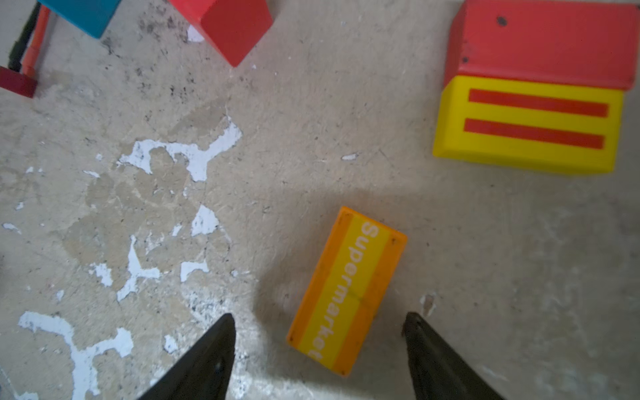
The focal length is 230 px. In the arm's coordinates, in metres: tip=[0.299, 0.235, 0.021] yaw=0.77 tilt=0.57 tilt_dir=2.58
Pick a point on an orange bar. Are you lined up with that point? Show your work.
Orange bar: at (346, 291)
Spot straight below the gripper: (316, 326)
Offset right in the image ≈ 0.013 m
Offset up in the image ≈ 0.014 m
Image right, in the arm's axes = (cos(yaw), sin(yaw)) = (cos(0.77), sin(0.77)) = (0.718, 0.696)
Image up, in the arm's axes = (-sin(yaw), cos(yaw)) = (-0.696, 0.718)
Move = offset right × image right + offset up × image up = 0.013 × (0.718, 0.696) + 0.014 × (-0.696, 0.718) = (0.000, 0.019) m
New position = tip + move = (0.299, 0.235) + (0.000, 0.019) = (0.299, 0.254) m
Length of the move = √(0.000² + 0.019²) = 0.019 m
Lined up (within 0.02 m)? 0.019 < 0.02, so yes
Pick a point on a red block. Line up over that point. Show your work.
Red block: at (543, 42)
Spot straight below the gripper: (316, 326)
Offset right in the image ≈ 0.086 m
Offset up in the image ≈ 0.102 m
Image right, in the arm's axes = (cos(yaw), sin(yaw)) = (cos(0.77), sin(0.77)) = (0.718, 0.696)
Image up, in the arm's axes = (-sin(yaw), cos(yaw)) = (-0.696, 0.718)
Move = offset right × image right + offset up × image up = 0.086 × (0.718, 0.696) + 0.102 × (-0.696, 0.718) = (-0.009, 0.133) m
New position = tip + move = (0.299, 0.235) + (-0.009, 0.133) = (0.290, 0.368) m
Length of the move = √((-0.009)² + 0.133²) = 0.133 m
Lined up to begin with (within 0.02 m)? 0.133 ≥ 0.02, so no
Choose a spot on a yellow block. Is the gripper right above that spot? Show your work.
Yellow block: at (526, 127)
Spot straight below the gripper: (316, 326)
Offset right in the image ≈ 0.079 m
Offset up in the image ≈ 0.073 m
Image right, in the arm's axes = (cos(yaw), sin(yaw)) = (cos(0.77), sin(0.77)) = (0.718, 0.696)
Image up, in the arm's axes = (-sin(yaw), cos(yaw)) = (-0.696, 0.718)
Move = offset right × image right + offset up × image up = 0.079 × (0.718, 0.696) + 0.073 × (-0.696, 0.718) = (0.006, 0.107) m
New position = tip + move = (0.299, 0.235) + (0.006, 0.107) = (0.305, 0.342) m
Length of the move = √(0.006² + 0.107²) = 0.107 m
Lined up (within 0.02 m)? 0.107 ≥ 0.02, so no
